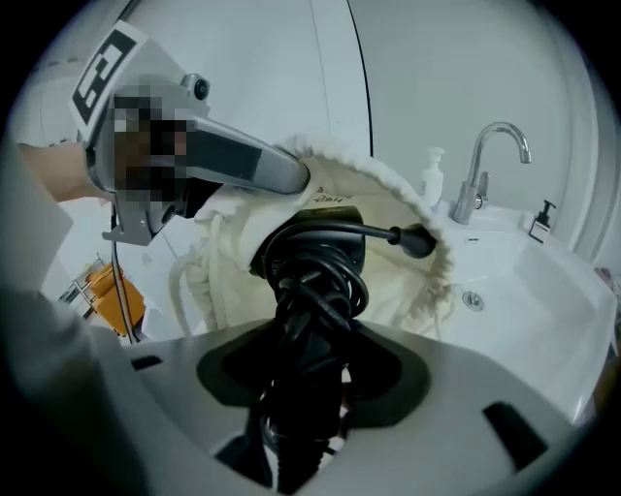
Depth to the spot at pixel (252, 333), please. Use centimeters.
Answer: The camera is 7.7cm from the spot at pixel (252, 333).
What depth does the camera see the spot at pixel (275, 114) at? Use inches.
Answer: Looks like 11.7in.
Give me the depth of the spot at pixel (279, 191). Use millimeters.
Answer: Close to 87mm.
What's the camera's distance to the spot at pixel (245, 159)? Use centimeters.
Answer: The camera is 6.6cm from the spot at pixel (245, 159).
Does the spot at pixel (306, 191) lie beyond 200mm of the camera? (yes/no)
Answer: No.
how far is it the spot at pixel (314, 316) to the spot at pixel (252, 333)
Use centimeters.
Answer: Close to 4.1cm.
